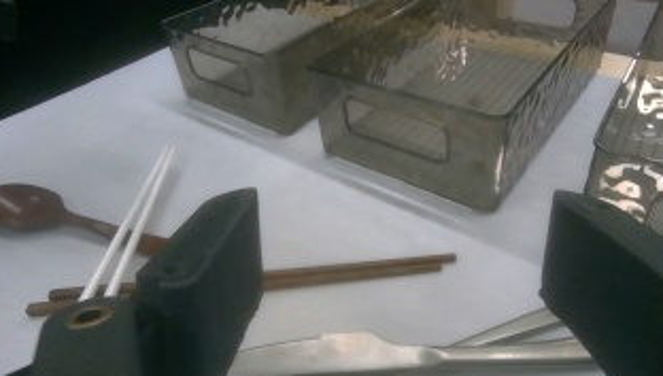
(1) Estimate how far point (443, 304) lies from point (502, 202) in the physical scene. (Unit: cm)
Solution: Just about 9 cm.
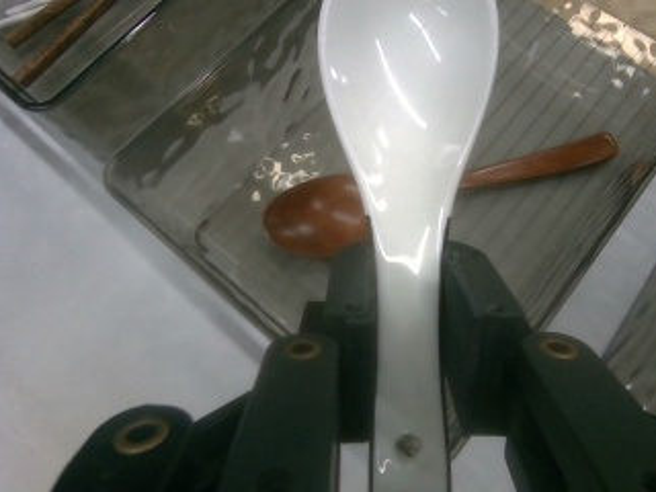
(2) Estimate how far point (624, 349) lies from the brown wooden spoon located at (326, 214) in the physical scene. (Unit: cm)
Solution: Just about 14 cm.
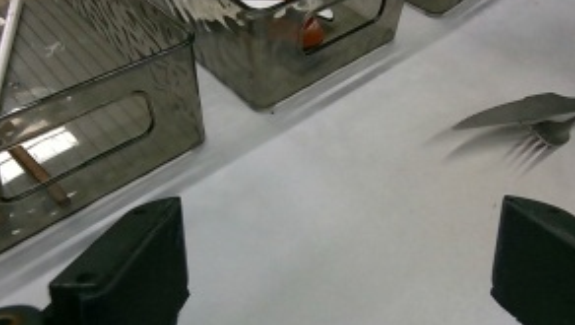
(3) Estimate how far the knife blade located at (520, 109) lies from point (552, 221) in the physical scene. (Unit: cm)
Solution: Just about 27 cm.
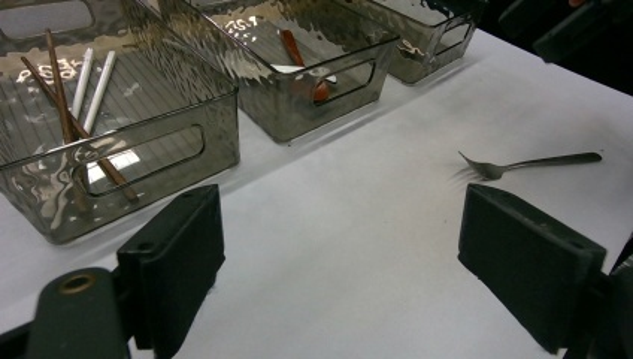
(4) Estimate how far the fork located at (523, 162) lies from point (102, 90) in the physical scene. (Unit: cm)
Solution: Just about 44 cm.
